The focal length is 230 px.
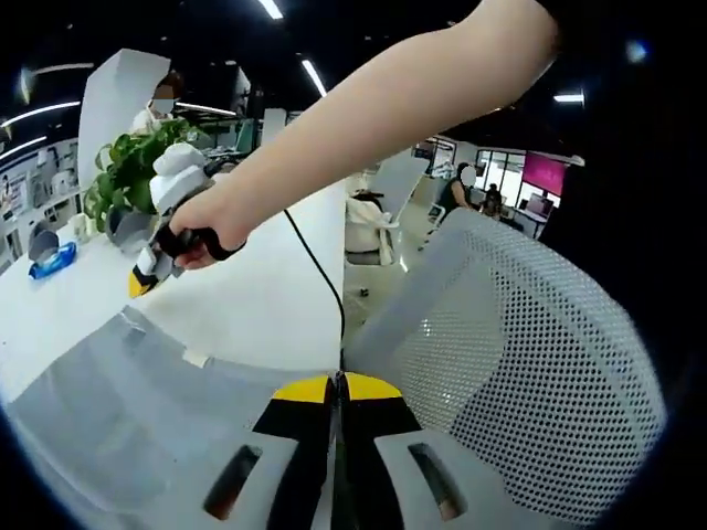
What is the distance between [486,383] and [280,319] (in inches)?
9.38

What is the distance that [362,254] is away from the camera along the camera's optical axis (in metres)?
1.089

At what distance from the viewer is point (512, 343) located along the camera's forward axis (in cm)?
11.3

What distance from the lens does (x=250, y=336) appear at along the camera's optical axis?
0.247 metres

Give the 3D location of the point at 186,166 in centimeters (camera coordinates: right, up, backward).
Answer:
(-16.7, 10.8, -18.8)

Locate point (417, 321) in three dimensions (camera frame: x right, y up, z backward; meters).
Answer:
(0.062, -0.046, -0.192)

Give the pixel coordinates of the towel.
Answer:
[122,398]

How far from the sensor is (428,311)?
18.6 centimetres

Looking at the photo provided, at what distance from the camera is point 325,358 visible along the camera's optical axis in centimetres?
24.0

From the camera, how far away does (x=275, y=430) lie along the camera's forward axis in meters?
0.062

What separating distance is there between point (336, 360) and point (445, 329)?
0.126 meters

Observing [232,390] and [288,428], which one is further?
[232,390]

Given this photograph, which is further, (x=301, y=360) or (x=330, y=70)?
(x=330, y=70)

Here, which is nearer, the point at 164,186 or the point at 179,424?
the point at 179,424

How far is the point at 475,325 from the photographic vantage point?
143 mm

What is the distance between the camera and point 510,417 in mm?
93

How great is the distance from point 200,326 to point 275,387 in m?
0.126

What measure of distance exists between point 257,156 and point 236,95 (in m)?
1.810
